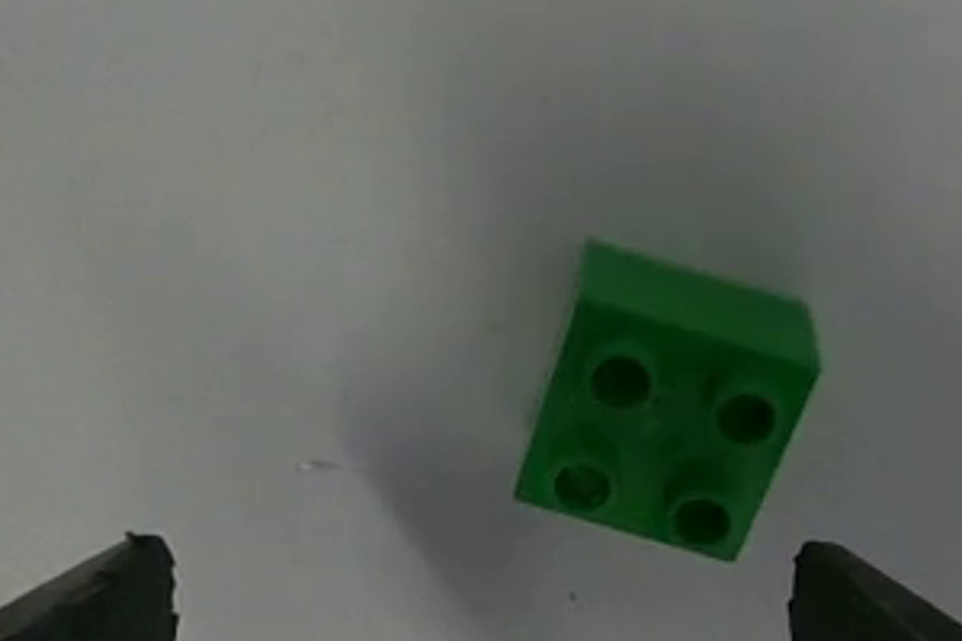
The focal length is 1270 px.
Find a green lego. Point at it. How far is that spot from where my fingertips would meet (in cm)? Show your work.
Where the fingertips would meet: pixel (478, 566), depth ≈ 14.9 cm
Green lego: pixel (671, 399), depth ≈ 16.2 cm
Ahead = object depth − fingertip depth = 16.2 − 14.9 = 1.3 cm
Right of the fingertips ≈ 2.4 cm
Down from the fingertips ≈ -2.0 cm
Straight-line distance = √(ahead² + right² + down²) = √(1.3² + 2.4² + (-2.0)²) = 3.4 cm
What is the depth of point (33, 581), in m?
0.210
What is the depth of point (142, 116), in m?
0.170
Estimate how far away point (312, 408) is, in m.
0.189
